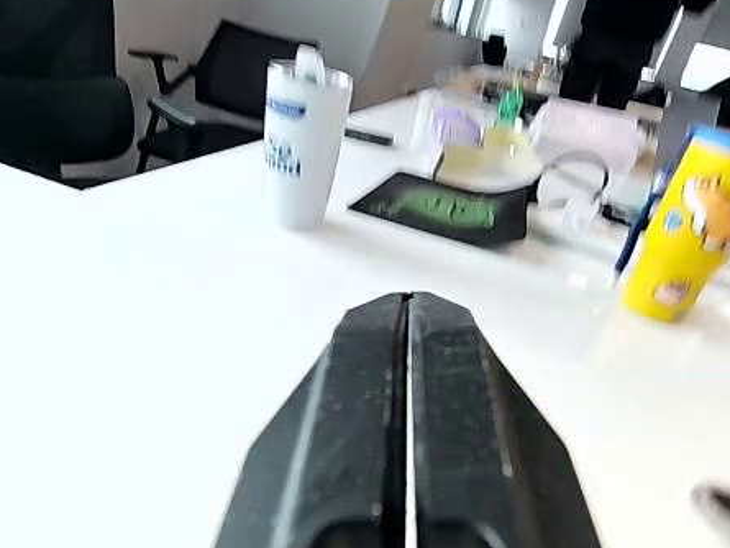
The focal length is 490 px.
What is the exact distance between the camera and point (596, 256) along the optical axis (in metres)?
0.647

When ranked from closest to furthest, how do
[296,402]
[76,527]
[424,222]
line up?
[296,402] → [76,527] → [424,222]

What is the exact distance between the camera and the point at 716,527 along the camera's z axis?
11.13 inches

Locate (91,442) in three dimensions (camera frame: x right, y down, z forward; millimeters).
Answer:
(-144, 89, 276)

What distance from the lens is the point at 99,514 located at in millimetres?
241

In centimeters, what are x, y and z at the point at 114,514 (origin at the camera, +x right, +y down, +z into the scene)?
(-11.6, 11.2, 24.2)

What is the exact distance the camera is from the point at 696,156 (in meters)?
0.451

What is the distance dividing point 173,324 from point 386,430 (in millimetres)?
343

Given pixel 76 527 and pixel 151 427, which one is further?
pixel 151 427

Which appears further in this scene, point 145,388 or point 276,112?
point 276,112

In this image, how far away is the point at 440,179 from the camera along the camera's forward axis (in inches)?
32.91

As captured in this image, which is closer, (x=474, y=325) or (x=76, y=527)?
(x=474, y=325)

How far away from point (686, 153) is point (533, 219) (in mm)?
233

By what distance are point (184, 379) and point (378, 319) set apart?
27.8cm

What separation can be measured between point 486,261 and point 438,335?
0.519 meters

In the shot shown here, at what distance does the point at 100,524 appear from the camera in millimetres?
237

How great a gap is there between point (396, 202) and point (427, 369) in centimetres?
63.8

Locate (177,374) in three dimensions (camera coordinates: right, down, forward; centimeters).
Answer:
(-11.9, 6.5, 32.9)

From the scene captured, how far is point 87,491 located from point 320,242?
334 millimetres

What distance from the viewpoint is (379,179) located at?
78.0cm

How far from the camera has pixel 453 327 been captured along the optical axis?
0.256 feet

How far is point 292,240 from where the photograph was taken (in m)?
0.532

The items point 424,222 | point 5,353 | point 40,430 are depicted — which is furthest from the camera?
point 424,222
